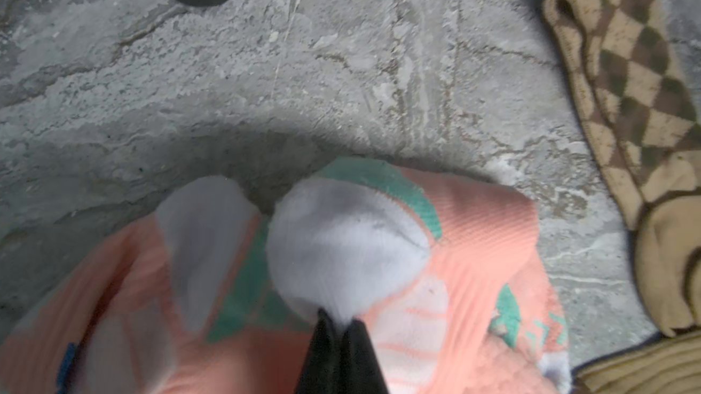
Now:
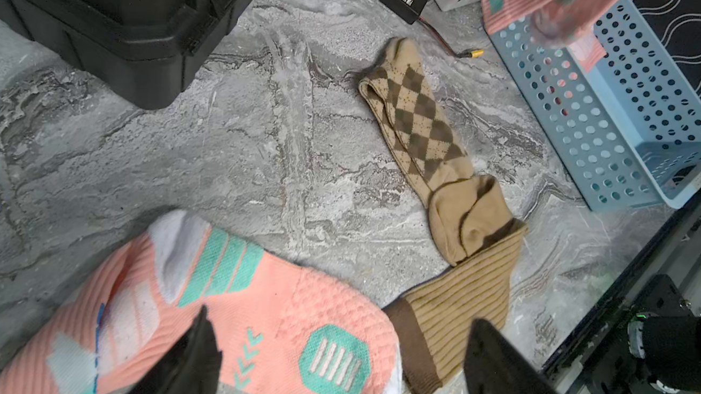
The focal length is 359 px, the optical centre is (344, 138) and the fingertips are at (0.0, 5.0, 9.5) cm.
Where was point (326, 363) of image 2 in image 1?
out of view
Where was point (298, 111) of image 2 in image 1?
[433, 36]
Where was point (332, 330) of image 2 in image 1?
out of view
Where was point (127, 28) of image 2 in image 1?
out of view
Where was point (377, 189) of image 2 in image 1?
[550, 185]
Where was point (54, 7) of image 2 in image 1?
out of view
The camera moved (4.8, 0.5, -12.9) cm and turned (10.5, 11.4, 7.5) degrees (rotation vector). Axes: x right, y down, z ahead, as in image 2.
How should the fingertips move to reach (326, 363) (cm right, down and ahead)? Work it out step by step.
In image 1: out of view, so can't triangulate
Depth by eye ≈ 25.3 cm
Right of the camera ≈ -1.3 cm
Down from the camera ≈ 14.9 cm
From the fingertips = (right, down, depth) − fingertips = (-1.3, 14.9, 25.3) − (0.0, 5.0, 9.5) = (-1.3, 9.9, 15.8) cm
Would closing now pinch that exact spot? no
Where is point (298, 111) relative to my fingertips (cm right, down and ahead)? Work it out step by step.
In image 1: (433, 36)
Lens distortion: small
Without the rotation = (433, 36) rotated by (-10.5, -11.4, -7.5) degrees = (349, 101)
Shift in x = 349 − 298 = 51 px
Pixels from centre = 349 − 344 = 5 px
Depth = (focal length × move right − pixels from centre × move ahead) ÷ shift = (359 × 4.8 − 5 × (-12.9)) ÷ 51 = (1723.2 − (-64.5)) ÷ 51 = 1787.7 ÷ 51 = 35.1 cm
Right of the camera = (x − centre x) × depth ÷ focal length = (298 − 344) × 35.1 ÷ 359 = -4.5 cm
Down from the camera = (y − centre y) × depth ÷ focal length = (111 − 138) × 35.1 ÷ 359 = -2.6 cm
From the fingertips = (right, down, depth) − fingertips = (-4.5, -2.6, 35.1) − (0.0, 5.0, 9.5) = (-4.5, -7.6, 25.6) cm
Would closing now pinch that exact spot? no
